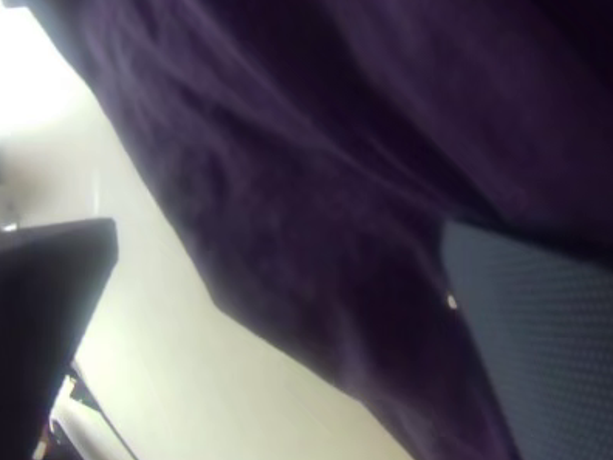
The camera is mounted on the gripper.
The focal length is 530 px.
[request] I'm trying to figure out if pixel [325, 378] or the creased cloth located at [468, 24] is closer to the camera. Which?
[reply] the creased cloth located at [468, 24]
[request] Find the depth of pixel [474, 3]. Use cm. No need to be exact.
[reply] around 8 centimetres
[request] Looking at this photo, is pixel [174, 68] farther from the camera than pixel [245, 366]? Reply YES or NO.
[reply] NO
